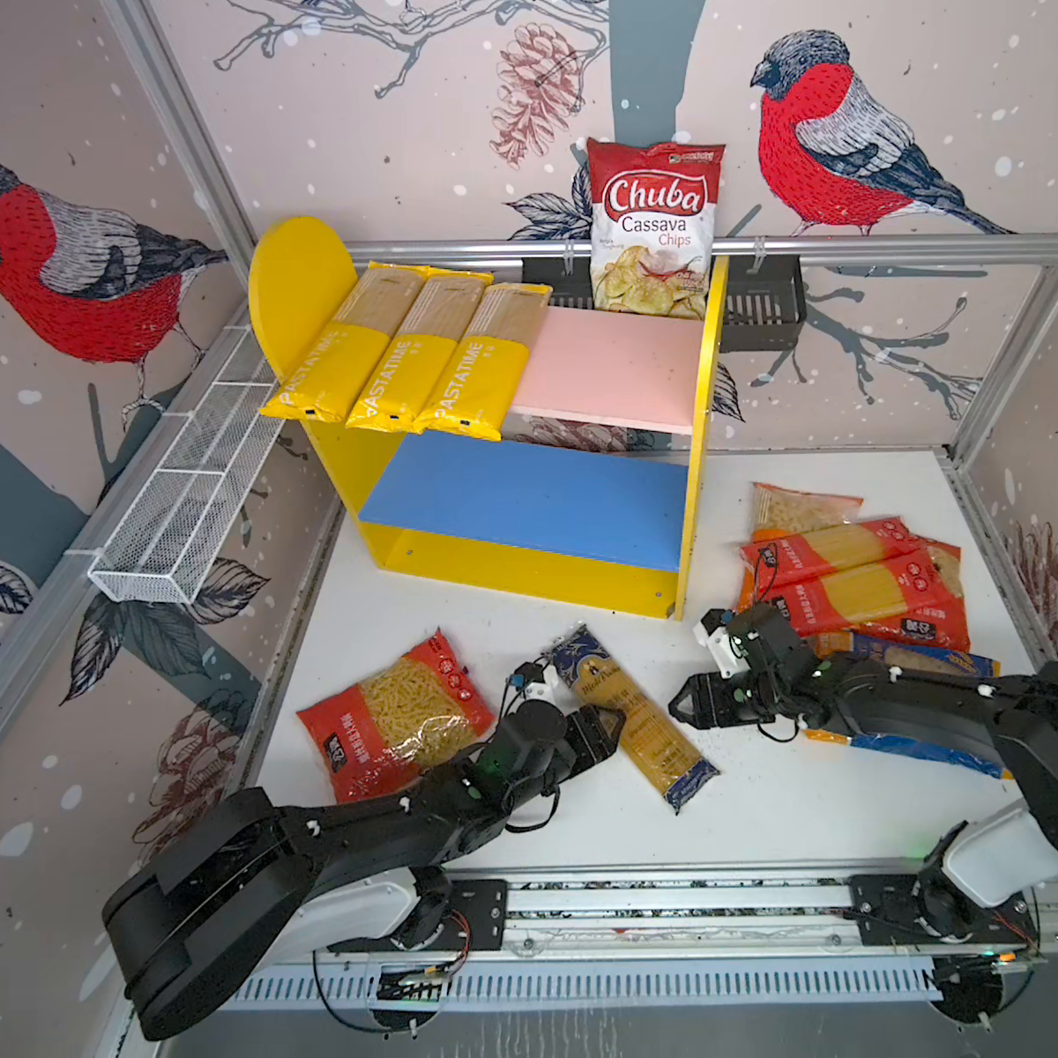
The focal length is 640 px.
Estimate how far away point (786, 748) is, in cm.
87.7
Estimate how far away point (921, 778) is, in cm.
85.0
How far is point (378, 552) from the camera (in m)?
1.063
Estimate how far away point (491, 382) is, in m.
0.729
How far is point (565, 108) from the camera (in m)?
0.836
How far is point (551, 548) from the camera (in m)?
0.899
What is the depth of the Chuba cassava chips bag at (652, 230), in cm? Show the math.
Actual size ≈ 17.0 cm
Endpoints: (590, 227), (714, 232)
Apparent size = sqrt((714 - 590)^2 + (232 - 227)^2) = 124 px
Distance = focal length * actual size / apparent size = 640 * 17.0 / 124 = 87.7 cm
